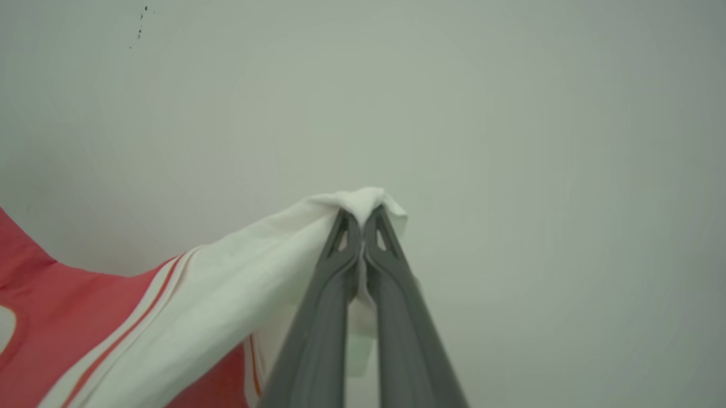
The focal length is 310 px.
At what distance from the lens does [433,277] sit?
0.305 m

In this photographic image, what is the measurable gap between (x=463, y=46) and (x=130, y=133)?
373 millimetres

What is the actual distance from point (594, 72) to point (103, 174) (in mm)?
531

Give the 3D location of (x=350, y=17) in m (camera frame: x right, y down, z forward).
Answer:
(-0.013, -0.195, 0.305)

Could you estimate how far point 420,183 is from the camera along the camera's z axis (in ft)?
0.987

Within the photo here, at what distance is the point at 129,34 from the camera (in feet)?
1.025

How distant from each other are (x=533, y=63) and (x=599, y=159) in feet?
0.384

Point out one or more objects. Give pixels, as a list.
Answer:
- garment (207, 296)

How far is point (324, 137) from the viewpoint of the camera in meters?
0.304

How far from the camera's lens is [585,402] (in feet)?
0.993

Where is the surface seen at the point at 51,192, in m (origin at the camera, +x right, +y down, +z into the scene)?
(-0.366, -0.013, 0.333)

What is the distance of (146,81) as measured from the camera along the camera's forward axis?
315mm

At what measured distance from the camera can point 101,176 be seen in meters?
0.326

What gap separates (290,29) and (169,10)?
0.139 metres

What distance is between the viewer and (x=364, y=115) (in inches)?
11.87
